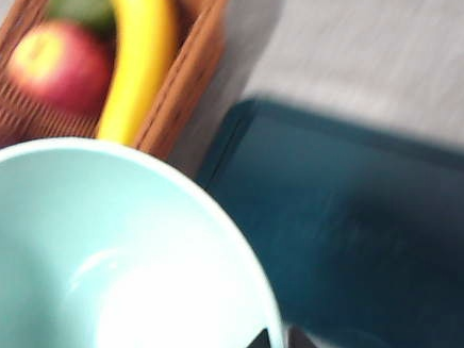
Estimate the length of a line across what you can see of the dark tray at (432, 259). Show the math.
Physical span ≈ 15.2 cm
Edge pixels: (345, 347), (419, 139)
Span in the image = sqrt((419 - 345)^2 + (347 - 139)^2) = 221 px
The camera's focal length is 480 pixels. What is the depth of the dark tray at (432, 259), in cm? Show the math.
Distance = focal length * physical span / span in the image = 480 * 15.2 / 221 = 33.0 cm
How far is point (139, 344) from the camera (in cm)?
16.9
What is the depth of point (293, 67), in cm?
38.8
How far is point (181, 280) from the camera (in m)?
0.166
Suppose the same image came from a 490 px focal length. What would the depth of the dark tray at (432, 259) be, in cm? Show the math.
Distance = focal length * physical span / span in the image = 490 * 15.2 / 221 = 33.7 cm
